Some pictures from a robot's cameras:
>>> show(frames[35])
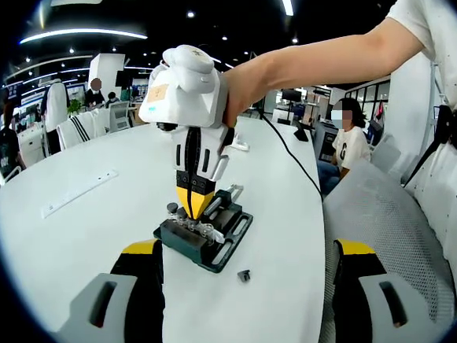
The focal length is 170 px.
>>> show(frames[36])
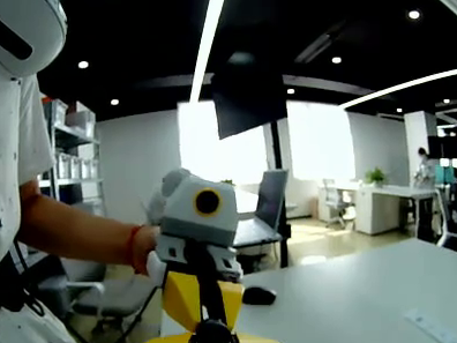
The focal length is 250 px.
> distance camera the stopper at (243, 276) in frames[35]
20 cm
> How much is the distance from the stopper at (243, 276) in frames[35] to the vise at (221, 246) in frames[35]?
7 cm
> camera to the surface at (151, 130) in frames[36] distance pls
448 cm
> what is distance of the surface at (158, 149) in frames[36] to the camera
446 cm
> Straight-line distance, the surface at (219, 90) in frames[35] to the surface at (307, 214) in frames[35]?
34 cm
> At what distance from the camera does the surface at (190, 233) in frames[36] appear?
24 cm
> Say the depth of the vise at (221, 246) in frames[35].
26 cm
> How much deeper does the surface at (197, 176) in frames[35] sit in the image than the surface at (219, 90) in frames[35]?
5 cm
